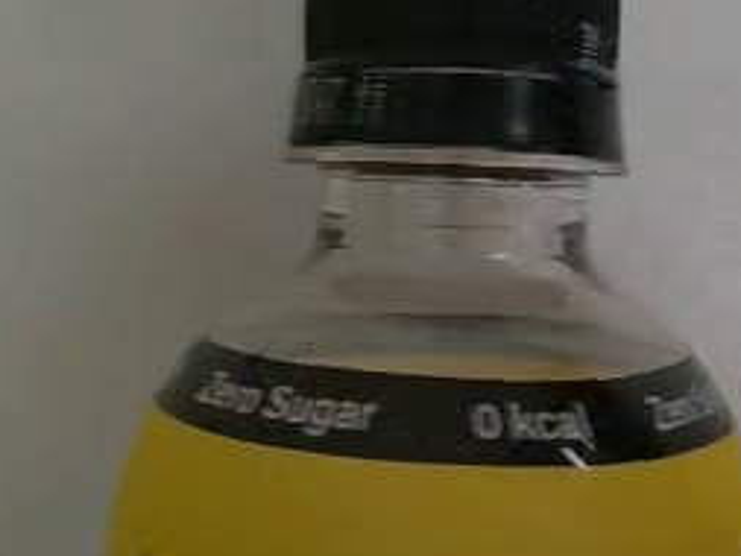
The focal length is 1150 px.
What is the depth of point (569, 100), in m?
0.108
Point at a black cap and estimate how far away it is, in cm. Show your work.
Location: (426, 24)
Edge pixels: (305, 25), (615, 39)
Apparent span = √((615 - 305)² + (39 - 25)²) = 310 px
Actual span ≈ 3.0 cm
Distance = focal length × actual span / apparent span = 1150 × 3.0 / 310 = 11.1 cm
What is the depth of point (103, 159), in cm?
14.8
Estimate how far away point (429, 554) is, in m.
0.094
